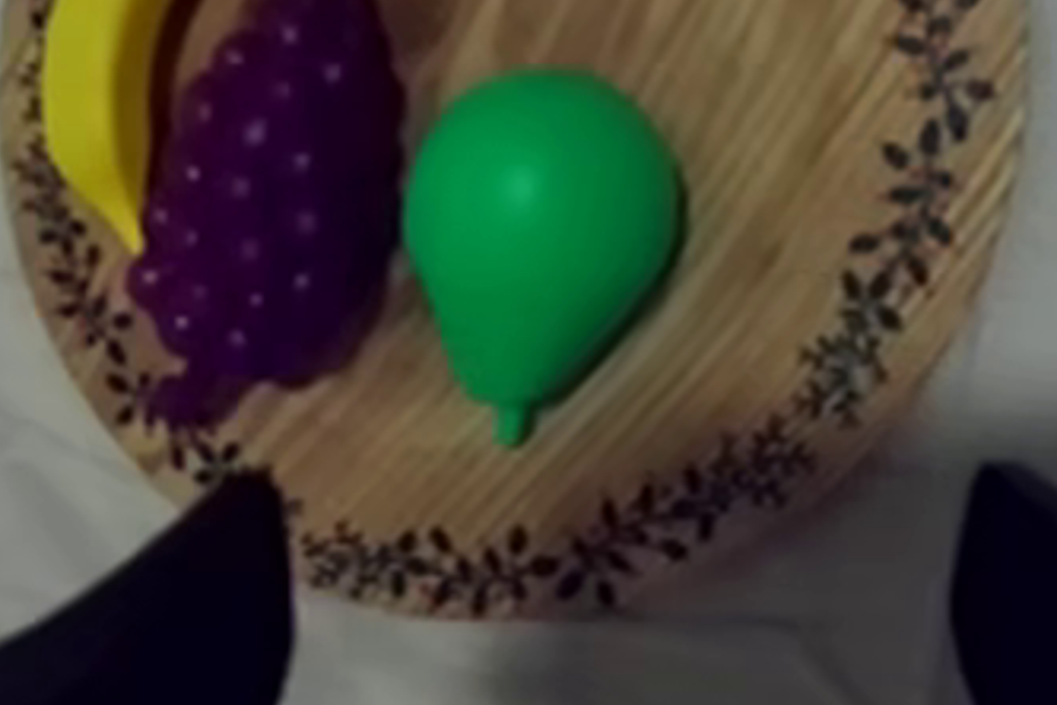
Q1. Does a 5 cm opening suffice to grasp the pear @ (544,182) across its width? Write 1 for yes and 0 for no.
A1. 0

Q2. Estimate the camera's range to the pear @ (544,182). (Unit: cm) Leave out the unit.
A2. 28.6

